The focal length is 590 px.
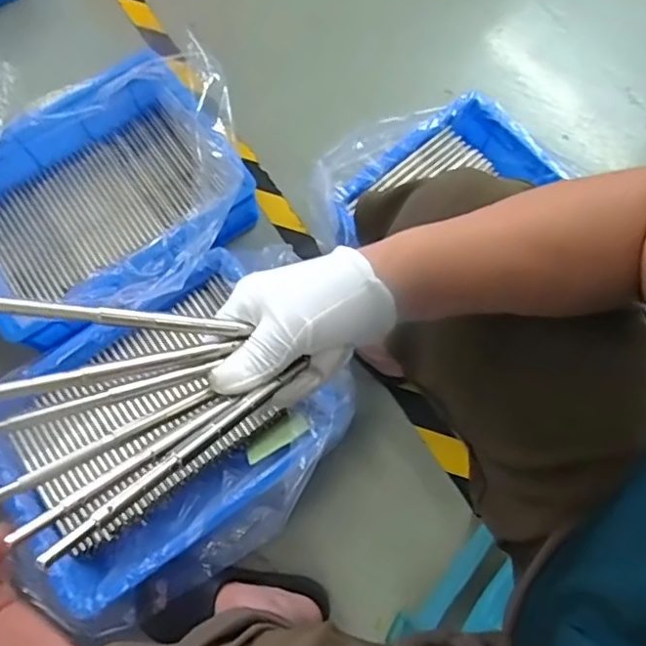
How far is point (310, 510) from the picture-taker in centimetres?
83.6

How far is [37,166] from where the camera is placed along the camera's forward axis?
965 mm

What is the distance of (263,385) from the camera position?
0.32 meters

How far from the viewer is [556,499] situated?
0.45 m

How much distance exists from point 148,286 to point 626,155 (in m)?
0.84

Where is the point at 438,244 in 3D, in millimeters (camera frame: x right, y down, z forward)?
(68, -46, 349)

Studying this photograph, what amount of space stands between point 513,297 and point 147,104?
2.773ft

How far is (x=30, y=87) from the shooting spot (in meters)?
1.17

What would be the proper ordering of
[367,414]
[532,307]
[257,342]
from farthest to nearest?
1. [367,414]
2. [532,307]
3. [257,342]

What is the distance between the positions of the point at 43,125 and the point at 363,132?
49.5 centimetres

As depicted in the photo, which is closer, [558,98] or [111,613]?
[111,613]

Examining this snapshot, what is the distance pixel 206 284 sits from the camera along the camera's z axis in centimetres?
84.0

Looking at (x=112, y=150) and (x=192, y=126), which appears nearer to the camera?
(x=192, y=126)

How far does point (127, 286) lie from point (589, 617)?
686mm

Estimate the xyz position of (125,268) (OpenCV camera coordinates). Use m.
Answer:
(-0.273, -0.076, 0.819)

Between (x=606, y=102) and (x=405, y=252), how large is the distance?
2.825 ft

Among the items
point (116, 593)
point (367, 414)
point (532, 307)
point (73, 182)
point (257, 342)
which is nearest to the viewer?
point (257, 342)

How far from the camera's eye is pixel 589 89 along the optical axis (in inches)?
39.90

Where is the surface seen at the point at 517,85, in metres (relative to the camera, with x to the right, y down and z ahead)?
(0.338, -0.413, 1.027)

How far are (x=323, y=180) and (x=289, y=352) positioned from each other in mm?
577

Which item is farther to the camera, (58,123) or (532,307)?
(58,123)

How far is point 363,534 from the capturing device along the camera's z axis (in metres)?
0.84

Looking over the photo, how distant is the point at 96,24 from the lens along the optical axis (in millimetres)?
1120
